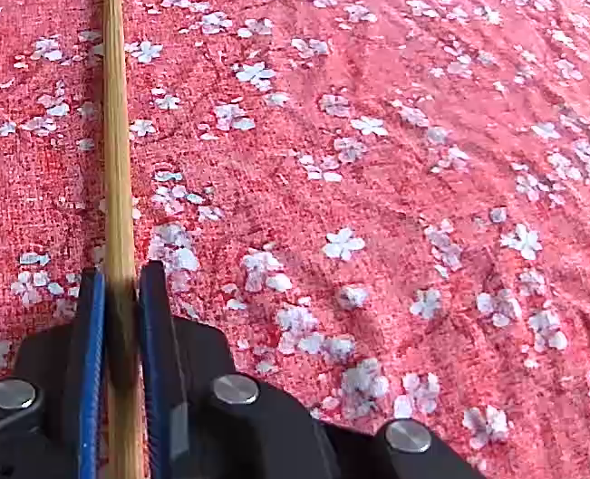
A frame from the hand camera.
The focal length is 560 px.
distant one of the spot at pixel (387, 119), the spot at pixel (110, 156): The spot at pixel (387, 119).
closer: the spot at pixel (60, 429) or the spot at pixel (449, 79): The spot at pixel (60, 429).
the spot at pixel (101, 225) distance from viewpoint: 13.6 centimetres.
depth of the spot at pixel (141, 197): 14.3 centimetres.
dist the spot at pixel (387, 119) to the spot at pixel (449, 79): 3.5 centimetres.
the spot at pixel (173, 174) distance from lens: 14.8 centimetres.
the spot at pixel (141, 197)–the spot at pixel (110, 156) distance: 1.5 centimetres.
